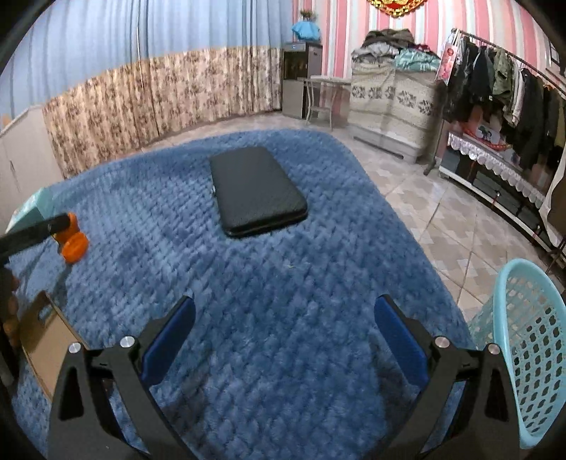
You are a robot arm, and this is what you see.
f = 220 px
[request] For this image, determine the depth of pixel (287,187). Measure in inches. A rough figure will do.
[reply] About 9 inches.
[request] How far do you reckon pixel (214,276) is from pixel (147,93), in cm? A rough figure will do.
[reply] About 237 centimetres.
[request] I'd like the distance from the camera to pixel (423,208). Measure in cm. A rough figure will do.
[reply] 110 centimetres or so.
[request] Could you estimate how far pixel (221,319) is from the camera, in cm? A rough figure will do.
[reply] It's roughly 13 centimetres from the lens.
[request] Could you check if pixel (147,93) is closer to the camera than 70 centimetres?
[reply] no
